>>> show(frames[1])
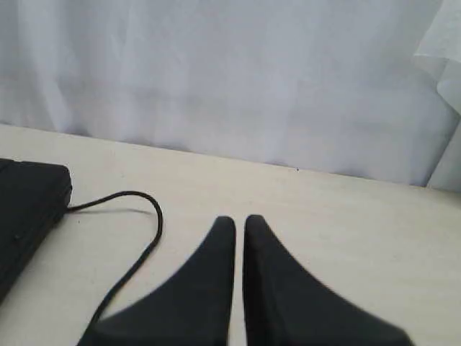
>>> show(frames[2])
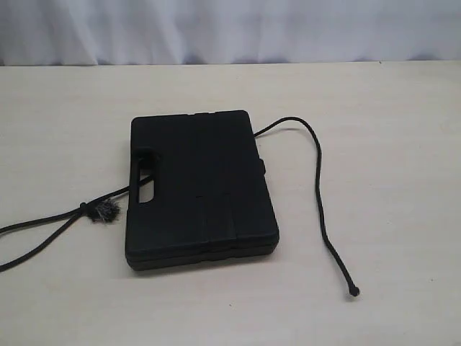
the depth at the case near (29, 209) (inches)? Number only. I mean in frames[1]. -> 15.1
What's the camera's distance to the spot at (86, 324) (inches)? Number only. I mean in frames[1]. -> 13.3
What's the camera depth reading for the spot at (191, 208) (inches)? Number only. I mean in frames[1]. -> 21.2
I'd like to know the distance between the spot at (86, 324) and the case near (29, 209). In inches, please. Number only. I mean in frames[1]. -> 5.4
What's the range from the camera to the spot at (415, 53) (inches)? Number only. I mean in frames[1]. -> 24.7
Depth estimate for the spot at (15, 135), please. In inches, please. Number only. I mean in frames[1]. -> 26.4
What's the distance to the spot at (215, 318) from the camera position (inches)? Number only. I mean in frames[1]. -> 2.3
